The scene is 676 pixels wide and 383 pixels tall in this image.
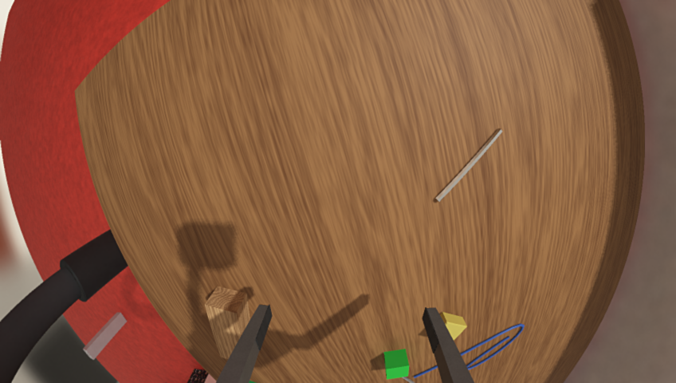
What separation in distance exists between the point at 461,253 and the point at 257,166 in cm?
18.7

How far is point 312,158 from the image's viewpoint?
0.173 m

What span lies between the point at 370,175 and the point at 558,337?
17.98 inches

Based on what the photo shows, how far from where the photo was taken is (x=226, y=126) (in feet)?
0.551

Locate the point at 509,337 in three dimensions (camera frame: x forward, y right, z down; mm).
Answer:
(225, 230, 196)

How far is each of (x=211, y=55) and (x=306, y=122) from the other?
0.097 meters

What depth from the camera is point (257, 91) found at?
0.526 ft

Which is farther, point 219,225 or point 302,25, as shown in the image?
point 219,225

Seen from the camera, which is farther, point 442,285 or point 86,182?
point 86,182

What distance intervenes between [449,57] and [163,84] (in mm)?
234

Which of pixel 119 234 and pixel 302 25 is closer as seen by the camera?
pixel 302 25

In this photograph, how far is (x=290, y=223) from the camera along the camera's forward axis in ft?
0.618

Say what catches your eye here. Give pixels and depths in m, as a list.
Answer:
- block (227, 317): 0.186 m
- cube (396, 364): 0.211 m

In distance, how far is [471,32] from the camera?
0.461ft

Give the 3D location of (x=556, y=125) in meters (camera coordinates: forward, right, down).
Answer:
(0.156, 0.203, -0.061)

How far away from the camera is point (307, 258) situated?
0.197m

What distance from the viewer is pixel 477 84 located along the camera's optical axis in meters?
0.153

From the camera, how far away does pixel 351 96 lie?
0.526 feet
